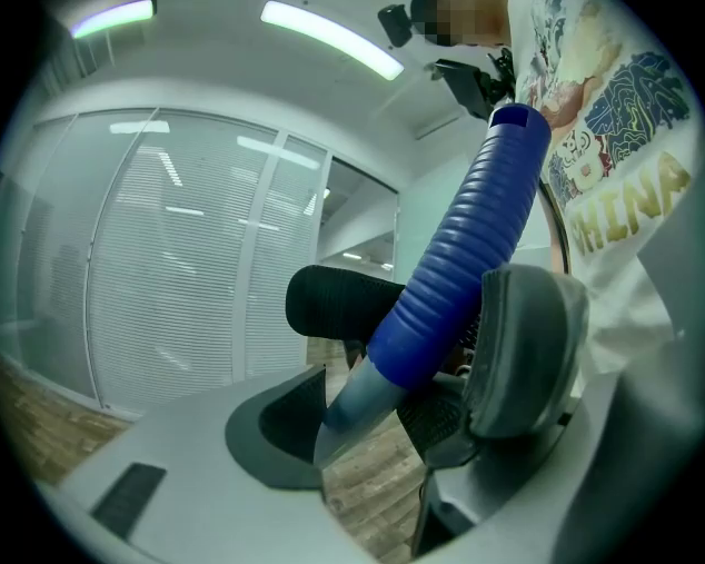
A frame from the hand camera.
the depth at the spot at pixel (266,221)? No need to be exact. It's 112 cm away.
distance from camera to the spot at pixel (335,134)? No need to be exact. It's about 140 cm away.
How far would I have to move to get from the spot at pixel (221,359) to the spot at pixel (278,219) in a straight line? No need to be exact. Somewhere around 109 cm.
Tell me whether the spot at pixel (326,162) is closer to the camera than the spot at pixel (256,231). nope
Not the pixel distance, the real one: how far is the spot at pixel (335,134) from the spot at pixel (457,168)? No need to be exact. Just about 125 cm.
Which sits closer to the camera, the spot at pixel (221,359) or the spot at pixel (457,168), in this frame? Pretty sure it's the spot at pixel (221,359).
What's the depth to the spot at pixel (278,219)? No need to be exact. Estimated at 117 cm.
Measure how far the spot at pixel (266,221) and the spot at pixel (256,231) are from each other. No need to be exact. Straight line: 11 cm.
